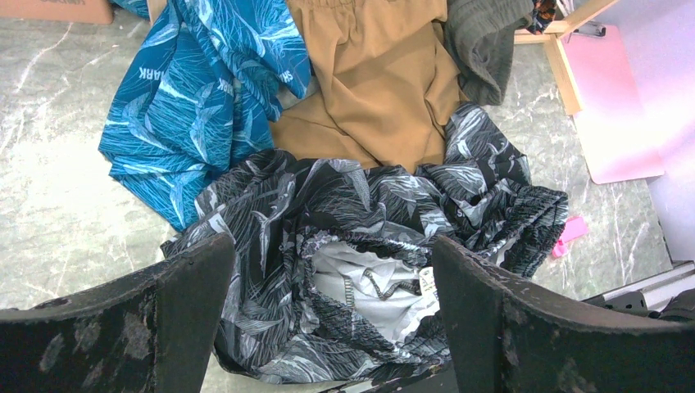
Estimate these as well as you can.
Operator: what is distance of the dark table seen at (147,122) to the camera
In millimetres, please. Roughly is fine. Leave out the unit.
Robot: not found
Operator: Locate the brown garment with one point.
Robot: (376,90)
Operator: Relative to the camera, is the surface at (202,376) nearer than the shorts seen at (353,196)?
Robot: yes
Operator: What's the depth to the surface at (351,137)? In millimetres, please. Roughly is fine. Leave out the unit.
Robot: 385
